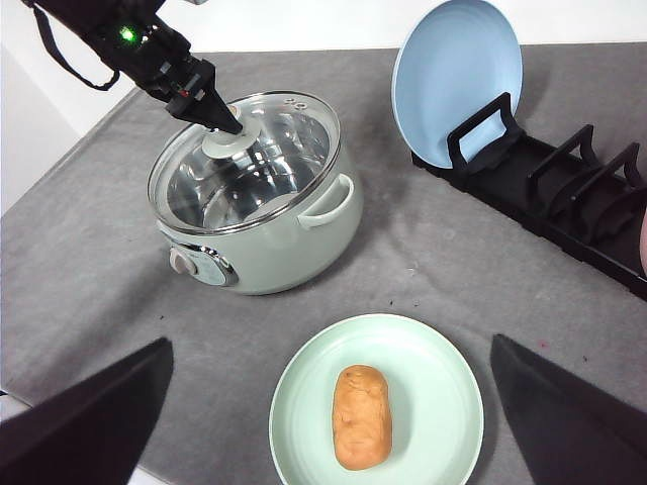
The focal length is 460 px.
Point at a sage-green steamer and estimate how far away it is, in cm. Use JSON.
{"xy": [274, 254], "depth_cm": 49.2}
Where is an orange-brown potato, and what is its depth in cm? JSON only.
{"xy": [363, 416], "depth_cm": 39.5}
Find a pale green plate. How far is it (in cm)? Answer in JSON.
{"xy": [435, 384], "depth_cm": 43.9}
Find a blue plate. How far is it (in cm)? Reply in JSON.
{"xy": [455, 82], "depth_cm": 58.3}
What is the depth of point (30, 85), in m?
1.461
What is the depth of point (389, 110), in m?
0.745
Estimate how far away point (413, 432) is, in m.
0.420
